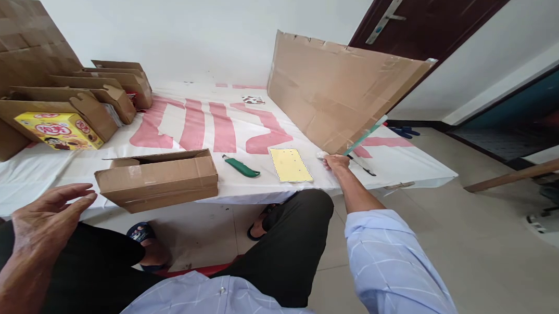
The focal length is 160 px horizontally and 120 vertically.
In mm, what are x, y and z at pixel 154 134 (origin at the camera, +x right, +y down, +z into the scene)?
(-495, -118, 569)

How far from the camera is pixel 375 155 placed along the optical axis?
78.3 centimetres

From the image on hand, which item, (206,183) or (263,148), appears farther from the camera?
(263,148)

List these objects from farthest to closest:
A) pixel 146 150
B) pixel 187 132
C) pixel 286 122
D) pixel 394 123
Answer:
pixel 394 123, pixel 286 122, pixel 187 132, pixel 146 150

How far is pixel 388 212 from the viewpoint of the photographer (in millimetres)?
370

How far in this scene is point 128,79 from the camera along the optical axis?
1.814 feet

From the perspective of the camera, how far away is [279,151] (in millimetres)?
655

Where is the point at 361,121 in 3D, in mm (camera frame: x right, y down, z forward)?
(245, -147, 550)

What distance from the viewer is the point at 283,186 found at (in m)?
0.528

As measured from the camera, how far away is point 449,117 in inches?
90.61

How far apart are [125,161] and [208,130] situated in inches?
15.74

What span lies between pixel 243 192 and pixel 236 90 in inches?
38.37

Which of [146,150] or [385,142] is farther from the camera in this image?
[385,142]

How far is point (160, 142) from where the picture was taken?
1.776 feet

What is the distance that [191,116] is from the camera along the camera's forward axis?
2.343ft

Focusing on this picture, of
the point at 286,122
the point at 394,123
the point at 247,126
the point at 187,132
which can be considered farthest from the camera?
the point at 394,123

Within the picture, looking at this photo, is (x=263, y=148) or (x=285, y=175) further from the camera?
(x=263, y=148)

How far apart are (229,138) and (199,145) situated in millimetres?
128

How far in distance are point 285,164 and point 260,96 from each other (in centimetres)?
71.6

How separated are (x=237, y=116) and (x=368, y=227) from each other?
28.43 inches

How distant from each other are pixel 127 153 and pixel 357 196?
0.699 meters

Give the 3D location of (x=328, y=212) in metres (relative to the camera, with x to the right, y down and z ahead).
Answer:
(0.129, 0.201, 0.492)

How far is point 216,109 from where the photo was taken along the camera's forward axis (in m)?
0.800
